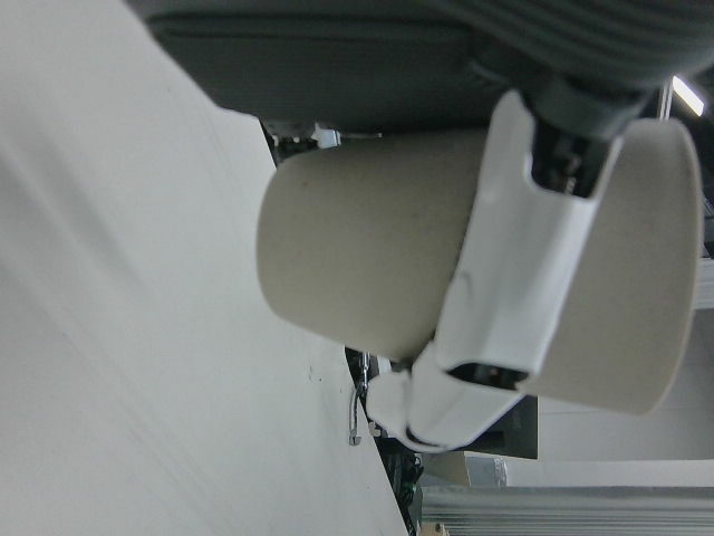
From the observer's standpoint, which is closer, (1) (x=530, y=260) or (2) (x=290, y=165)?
(1) (x=530, y=260)

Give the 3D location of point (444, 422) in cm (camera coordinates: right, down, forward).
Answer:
(2.2, 4.0, 13.1)

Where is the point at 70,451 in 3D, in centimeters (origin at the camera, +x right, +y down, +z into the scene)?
(-17.3, 11.2, 30.9)

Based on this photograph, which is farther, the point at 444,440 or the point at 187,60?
the point at 444,440

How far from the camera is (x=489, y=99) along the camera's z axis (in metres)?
0.116

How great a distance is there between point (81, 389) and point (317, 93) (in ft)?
0.936

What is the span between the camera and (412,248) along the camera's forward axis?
134 mm

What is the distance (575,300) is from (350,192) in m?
0.063

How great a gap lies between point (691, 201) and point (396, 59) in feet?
0.248

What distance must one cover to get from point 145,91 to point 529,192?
38.5 cm

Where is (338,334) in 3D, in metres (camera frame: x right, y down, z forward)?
(-0.006, 0.021, 0.157)

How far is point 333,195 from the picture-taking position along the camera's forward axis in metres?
0.143

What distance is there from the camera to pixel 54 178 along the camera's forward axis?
30.9 cm

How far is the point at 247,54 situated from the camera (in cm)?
10.7

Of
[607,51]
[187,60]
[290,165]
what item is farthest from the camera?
[290,165]

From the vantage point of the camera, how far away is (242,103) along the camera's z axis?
126 mm

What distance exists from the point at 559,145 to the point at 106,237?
1.080 feet

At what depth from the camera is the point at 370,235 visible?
0.137 m

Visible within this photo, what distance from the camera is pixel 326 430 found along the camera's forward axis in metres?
0.769

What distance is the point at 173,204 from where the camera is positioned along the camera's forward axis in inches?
16.84

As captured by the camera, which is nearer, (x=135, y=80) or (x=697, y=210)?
(x=697, y=210)

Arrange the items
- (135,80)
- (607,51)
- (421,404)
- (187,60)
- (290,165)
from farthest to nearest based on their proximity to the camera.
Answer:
(135,80) > (290,165) > (421,404) > (187,60) > (607,51)

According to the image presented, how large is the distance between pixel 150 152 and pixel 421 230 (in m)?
0.334
